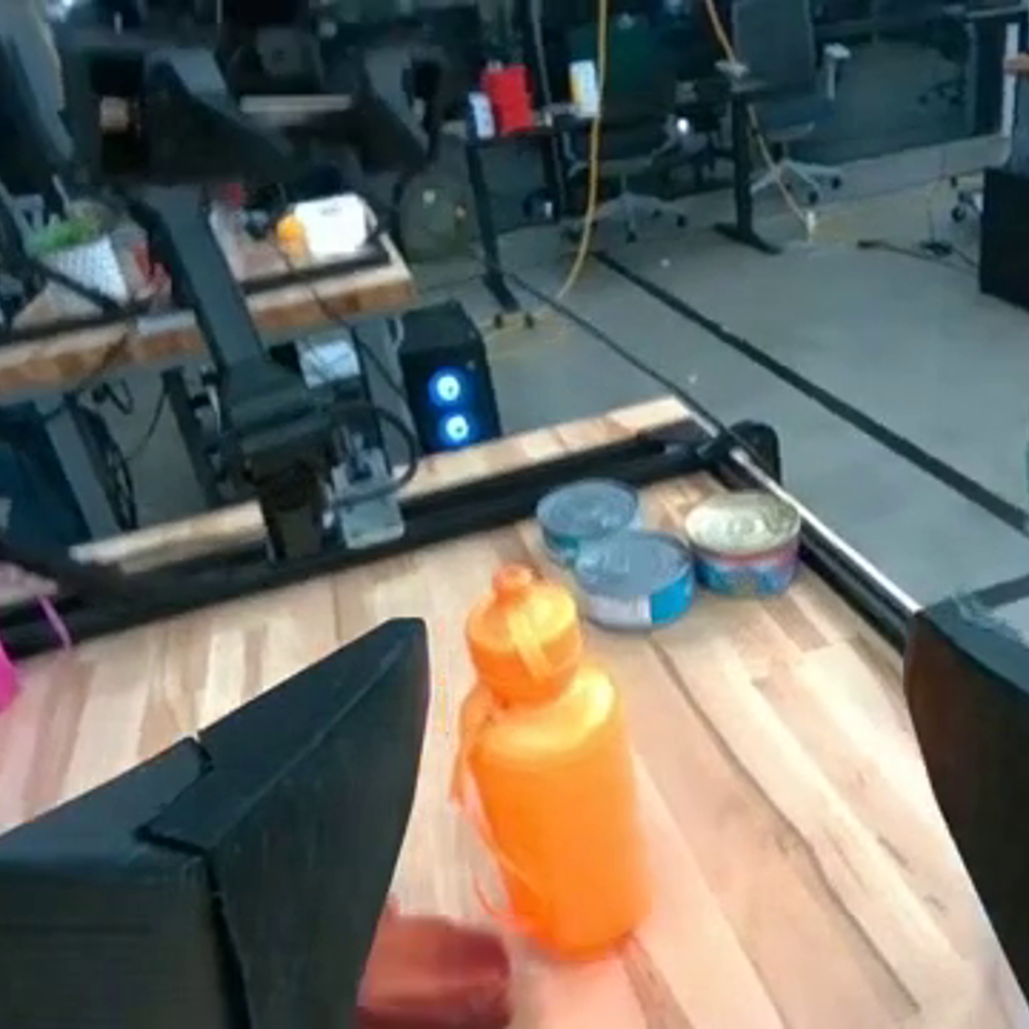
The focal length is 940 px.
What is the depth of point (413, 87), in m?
0.486
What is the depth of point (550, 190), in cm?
497.3
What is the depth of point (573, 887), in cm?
41.6
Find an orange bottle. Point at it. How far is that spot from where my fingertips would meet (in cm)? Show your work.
Where the fingertips would meet: pixel (692, 667), depth ≈ 10.9 cm
Orange bottle: pixel (544, 747), depth ≈ 38.3 cm
Forward = object depth − fingertip depth = 38.3 − 10.9 = 27.4 cm
Right of the fingertips ≈ -3.4 cm
Down from the fingertips ≈ 7.9 cm
Straight-line distance = √(forward² + right² + down²) = √(27.4² + (-3.4)² + 7.9²) = 28.7 cm
